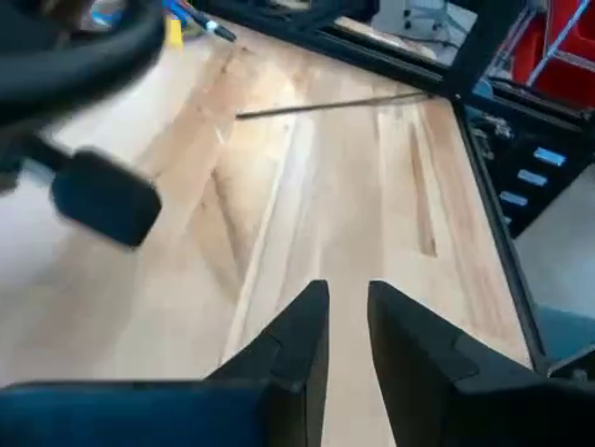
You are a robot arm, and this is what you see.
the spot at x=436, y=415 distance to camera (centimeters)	6
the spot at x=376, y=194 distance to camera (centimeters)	35
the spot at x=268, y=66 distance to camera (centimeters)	46
